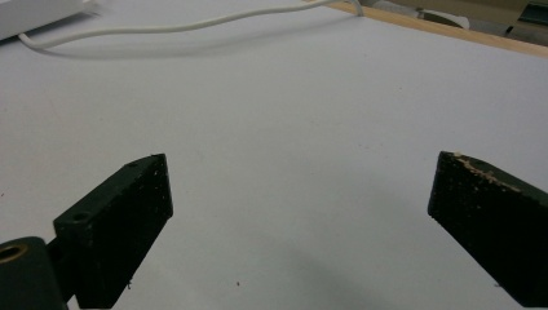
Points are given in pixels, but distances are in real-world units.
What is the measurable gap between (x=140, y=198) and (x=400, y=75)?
10.82 inches

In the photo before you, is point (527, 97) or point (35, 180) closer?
point (35, 180)

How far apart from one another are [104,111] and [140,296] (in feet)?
0.525

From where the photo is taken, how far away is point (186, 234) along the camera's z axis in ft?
0.501

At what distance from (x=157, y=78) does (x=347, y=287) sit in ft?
0.788

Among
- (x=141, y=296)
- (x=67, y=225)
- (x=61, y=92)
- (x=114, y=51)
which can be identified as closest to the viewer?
(x=67, y=225)

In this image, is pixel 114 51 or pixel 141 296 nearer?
pixel 141 296

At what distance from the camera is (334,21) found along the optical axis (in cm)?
38.2

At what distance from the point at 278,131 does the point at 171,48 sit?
0.184 meters

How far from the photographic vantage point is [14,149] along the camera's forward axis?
0.195 metres

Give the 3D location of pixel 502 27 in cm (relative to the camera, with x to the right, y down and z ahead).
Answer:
(88.8, -49.4, 108.4)

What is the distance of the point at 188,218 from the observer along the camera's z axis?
0.159m

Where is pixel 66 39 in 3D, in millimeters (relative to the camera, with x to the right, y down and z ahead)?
(-236, -131, 317)

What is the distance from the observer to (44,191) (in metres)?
0.170

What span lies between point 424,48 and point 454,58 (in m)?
0.034

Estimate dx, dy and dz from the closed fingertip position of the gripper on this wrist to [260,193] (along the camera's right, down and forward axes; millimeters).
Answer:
(-17, 17, 60)

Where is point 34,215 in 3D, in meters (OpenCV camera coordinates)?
(-0.137, 0.035, 0.159)

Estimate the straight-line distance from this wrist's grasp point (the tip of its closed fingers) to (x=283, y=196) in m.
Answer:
0.062

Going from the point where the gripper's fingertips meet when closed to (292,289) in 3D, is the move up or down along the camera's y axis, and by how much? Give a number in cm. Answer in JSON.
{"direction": "down", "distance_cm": 5.8}

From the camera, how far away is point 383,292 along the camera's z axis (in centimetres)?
13.3

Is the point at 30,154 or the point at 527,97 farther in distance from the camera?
the point at 527,97

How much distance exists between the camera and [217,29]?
355 millimetres

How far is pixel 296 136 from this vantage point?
211 millimetres

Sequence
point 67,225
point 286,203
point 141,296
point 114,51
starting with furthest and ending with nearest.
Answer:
point 114,51, point 286,203, point 141,296, point 67,225

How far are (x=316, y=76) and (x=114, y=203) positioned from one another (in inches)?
9.39

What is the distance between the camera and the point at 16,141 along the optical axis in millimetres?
201

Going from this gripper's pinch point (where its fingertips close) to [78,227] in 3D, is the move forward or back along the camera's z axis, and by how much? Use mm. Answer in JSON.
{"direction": "back", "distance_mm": 54}
